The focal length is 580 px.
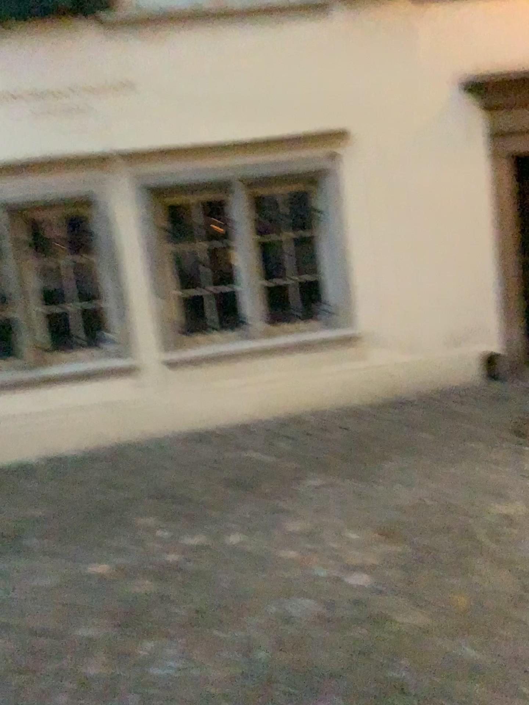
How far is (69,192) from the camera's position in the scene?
4.72m

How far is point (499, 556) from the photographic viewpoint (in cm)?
250

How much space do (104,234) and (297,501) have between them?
274 cm

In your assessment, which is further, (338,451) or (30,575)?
(338,451)

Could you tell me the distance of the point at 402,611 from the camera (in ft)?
6.91

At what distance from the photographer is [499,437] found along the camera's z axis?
402 centimetres

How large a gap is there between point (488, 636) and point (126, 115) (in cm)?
431

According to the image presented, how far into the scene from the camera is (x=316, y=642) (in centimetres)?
204

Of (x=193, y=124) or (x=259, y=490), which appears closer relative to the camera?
(x=259, y=490)

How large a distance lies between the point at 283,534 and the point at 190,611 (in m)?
0.66

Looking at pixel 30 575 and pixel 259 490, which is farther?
pixel 259 490

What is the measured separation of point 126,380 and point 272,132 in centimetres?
241

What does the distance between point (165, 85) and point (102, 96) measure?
51 centimetres

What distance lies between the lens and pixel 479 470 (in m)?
3.44

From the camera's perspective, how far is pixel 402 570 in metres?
2.44

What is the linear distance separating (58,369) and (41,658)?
3035 mm

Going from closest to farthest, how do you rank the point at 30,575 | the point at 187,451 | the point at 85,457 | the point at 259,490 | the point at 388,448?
the point at 30,575
the point at 259,490
the point at 388,448
the point at 187,451
the point at 85,457

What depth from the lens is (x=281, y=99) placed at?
485 centimetres

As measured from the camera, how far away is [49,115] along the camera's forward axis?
15.0 ft

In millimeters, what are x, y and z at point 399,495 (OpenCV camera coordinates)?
(726, 805, 3113)

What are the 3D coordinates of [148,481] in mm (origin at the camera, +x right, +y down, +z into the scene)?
(-740, 888, 3777)

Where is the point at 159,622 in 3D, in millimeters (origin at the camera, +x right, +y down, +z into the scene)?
(-410, 1101, 2314)

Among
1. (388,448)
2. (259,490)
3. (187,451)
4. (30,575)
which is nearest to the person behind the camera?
(30,575)
